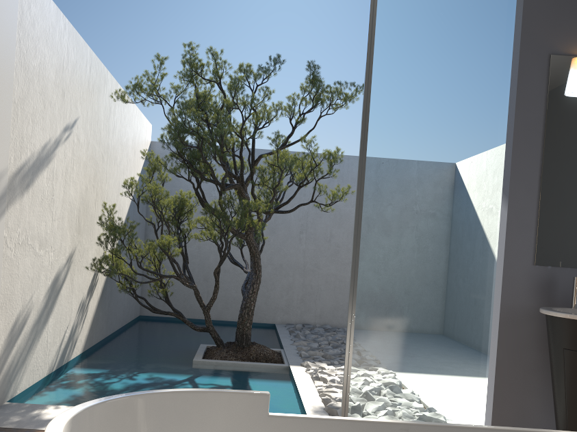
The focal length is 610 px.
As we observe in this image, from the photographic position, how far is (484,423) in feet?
12.3

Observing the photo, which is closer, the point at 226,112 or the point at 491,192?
the point at 491,192

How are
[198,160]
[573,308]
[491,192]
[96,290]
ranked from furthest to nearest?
[96,290], [198,160], [491,192], [573,308]

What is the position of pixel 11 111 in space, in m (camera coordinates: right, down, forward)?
(-1.83, -0.69, 3.99)

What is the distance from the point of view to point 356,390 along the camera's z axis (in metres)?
3.72

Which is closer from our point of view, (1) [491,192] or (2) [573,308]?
(2) [573,308]

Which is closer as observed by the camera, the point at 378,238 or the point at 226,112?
the point at 378,238

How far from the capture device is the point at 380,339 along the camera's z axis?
3.75 meters

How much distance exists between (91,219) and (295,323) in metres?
4.34

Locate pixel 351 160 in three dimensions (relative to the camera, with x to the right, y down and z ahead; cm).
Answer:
(99, -88, 974)

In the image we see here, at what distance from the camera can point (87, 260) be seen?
6120 millimetres

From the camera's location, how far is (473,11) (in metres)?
3.88

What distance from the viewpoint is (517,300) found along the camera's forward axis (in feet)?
12.1

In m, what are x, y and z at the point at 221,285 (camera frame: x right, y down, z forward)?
(-1.06, 1.10, 9.50)

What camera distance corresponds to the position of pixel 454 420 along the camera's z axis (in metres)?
3.75

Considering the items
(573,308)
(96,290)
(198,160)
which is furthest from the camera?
(96,290)

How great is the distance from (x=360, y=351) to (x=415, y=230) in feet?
2.71

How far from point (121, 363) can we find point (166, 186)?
13.5 ft

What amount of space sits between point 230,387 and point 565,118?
3.36 meters

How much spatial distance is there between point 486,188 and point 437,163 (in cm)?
34

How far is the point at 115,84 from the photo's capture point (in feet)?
22.8

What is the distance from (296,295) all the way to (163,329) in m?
2.26

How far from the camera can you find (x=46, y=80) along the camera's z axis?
184 inches
